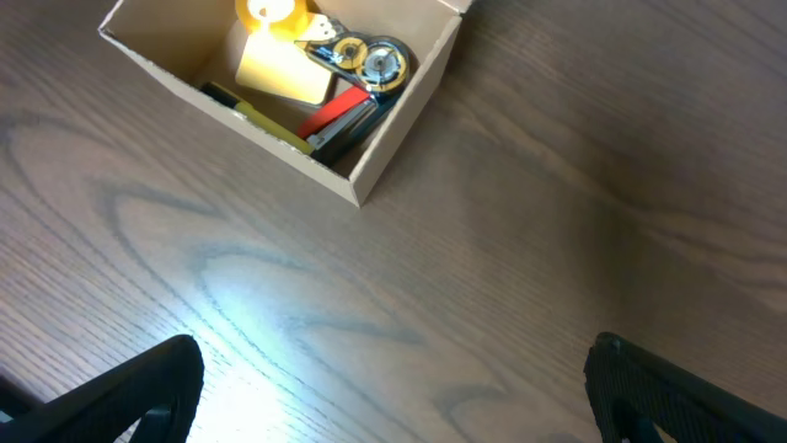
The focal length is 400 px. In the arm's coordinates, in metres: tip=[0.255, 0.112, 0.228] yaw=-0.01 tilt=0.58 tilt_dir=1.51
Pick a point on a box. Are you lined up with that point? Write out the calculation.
Box: at (176, 35)
Where the gripper would land: (381, 306)
Gap right in the image: about -0.157 m
Gap up in the image: about 0.201 m
Image right, in the arm's axes = (cos(yaw), sin(yaw)) = (cos(-0.01), sin(-0.01)) = (1.000, -0.010)
Image up, in the arm's axes = (-sin(yaw), cos(yaw)) = (0.010, 1.000)
Move = gap right * image right + gap up * image up = -0.157 * (1.000, -0.010) + 0.201 * (0.010, 1.000) = (-0.155, 0.203) m
Target = tip + move = (0.255, 0.112) + (-0.155, 0.203) = (0.100, 0.315) m
Distance to move = sqrt((-0.155)^2 + 0.203^2) = 0.255 m
Lined up (within 0.02 m)? 0.255 >= 0.02, so no
